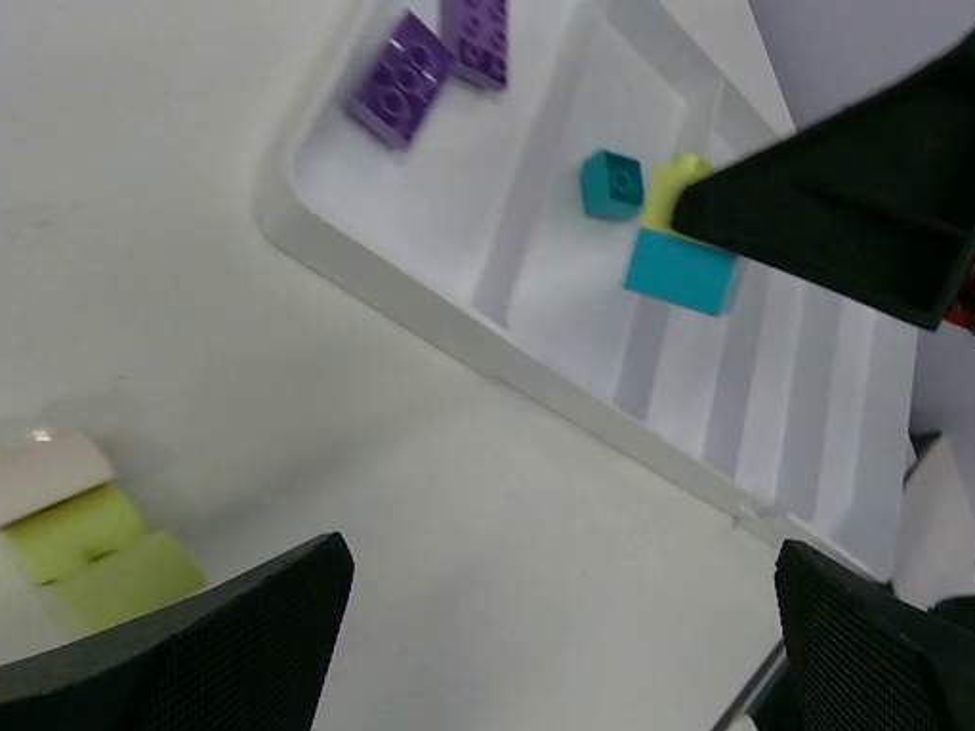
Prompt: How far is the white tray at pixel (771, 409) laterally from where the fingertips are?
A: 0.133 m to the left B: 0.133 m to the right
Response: B

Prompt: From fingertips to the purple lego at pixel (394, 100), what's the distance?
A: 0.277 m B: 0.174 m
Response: A

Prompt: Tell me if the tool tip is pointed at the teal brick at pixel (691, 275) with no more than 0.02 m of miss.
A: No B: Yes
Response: A

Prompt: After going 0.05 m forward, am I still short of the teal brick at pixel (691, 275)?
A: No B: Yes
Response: B

